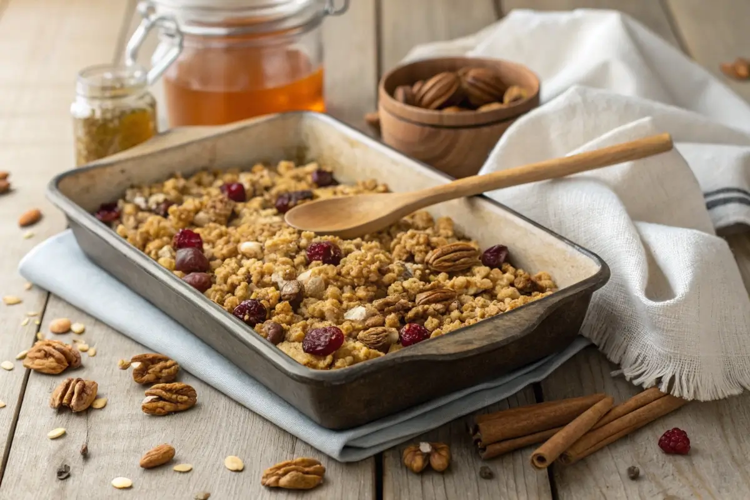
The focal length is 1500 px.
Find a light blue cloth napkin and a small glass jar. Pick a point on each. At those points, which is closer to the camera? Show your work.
Light blue cloth napkin: at (235, 383), depth ≈ 86.0 cm
Small glass jar: at (111, 111), depth ≈ 105.6 cm
Compare the depths: 86.0 < 105.6
Closer: light blue cloth napkin
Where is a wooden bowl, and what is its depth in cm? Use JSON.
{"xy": [450, 129], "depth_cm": 105.0}
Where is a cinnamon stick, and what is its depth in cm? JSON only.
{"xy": [529, 419], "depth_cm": 82.7}
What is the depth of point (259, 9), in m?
1.12
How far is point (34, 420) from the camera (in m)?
0.85
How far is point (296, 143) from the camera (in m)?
1.08
